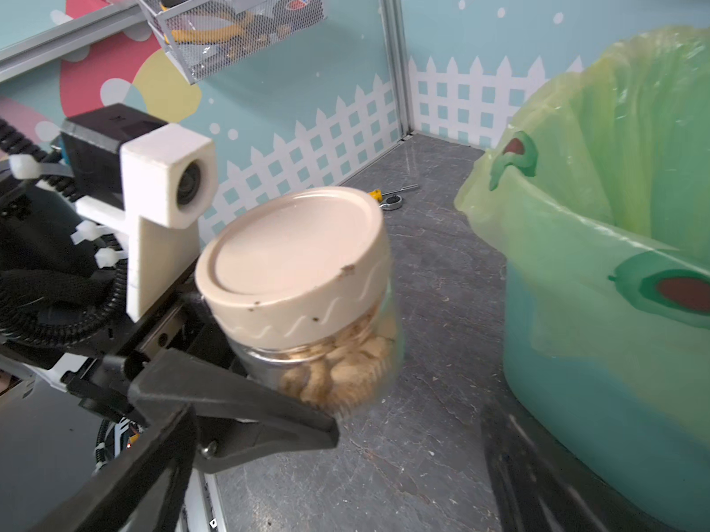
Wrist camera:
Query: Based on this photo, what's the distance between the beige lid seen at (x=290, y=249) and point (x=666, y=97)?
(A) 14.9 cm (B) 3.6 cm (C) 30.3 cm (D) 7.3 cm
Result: C
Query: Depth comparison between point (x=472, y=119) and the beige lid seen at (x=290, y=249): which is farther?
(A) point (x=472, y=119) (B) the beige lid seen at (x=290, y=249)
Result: A
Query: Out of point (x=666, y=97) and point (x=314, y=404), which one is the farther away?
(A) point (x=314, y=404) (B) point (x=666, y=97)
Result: B
